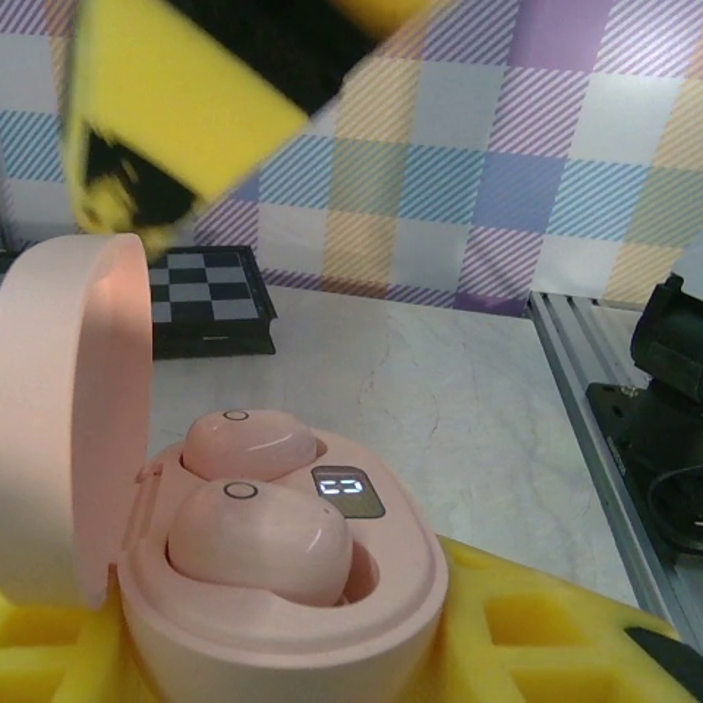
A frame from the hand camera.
Input: If a person looks straight into the lens, is the seated earbud at (x=280, y=541) on their left side relative to the lid at (x=66, y=355)?
Output: Yes
Input: Which way would a fan aimed from the seated earbud at (x=280, y=541) at the lid at (x=66, y=355) push the air, right or left as seen by the camera?
Output: Left
Input: If the gripper is at the image centre, which way, left or right, must it move in the image to reach the chessboard at (x=213, y=306)?
Output: Left
Input: Pushing the chessboard at (x=213, y=306) from its right side in the image, would it travel toward the edge or the middle of the photo?
Output: The edge
